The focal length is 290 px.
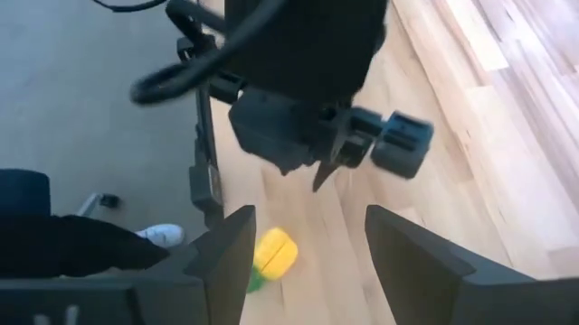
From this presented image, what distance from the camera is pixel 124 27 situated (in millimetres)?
1586

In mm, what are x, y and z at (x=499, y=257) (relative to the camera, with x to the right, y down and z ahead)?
(260, 113, 353)

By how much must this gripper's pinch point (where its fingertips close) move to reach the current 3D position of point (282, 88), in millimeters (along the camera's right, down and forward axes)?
(-12, -52, 21)

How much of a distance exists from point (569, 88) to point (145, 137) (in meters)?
1.406

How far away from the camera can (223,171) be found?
398 millimetres

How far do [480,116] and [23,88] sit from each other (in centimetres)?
191.6

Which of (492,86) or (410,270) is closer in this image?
(410,270)

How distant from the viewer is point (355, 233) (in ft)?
1.199

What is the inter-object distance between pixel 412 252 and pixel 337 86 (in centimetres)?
7.4

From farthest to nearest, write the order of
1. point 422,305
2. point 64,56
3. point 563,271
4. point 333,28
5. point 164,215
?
point 64,56 > point 164,215 > point 563,271 > point 333,28 > point 422,305

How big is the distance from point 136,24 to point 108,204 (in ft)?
3.319

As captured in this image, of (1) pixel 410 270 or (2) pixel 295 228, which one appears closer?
(1) pixel 410 270

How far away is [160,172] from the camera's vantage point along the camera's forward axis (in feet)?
4.215

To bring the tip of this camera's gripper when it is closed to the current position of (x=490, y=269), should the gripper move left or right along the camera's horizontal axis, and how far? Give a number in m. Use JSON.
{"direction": "right", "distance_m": 0.032}

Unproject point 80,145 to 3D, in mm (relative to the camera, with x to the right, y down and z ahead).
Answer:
(-941, -87, 1331)

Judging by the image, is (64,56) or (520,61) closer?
(520,61)

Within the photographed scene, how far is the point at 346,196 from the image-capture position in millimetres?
383

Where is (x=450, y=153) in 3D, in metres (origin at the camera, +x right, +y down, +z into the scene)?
(0.228, -0.015, 0.403)

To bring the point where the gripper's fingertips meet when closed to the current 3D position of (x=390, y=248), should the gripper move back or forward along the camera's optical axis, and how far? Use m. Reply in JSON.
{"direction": "back", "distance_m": 0.023}

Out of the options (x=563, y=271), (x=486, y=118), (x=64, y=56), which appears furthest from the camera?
(x=64, y=56)

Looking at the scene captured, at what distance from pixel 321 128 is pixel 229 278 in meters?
0.113

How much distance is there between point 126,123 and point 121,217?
1.473 ft

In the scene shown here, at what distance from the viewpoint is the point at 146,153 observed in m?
1.317

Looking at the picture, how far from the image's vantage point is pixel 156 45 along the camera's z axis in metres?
1.537

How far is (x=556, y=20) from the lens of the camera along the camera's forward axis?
0.492m

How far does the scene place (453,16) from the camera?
49.8cm

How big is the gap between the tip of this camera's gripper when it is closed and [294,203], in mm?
273
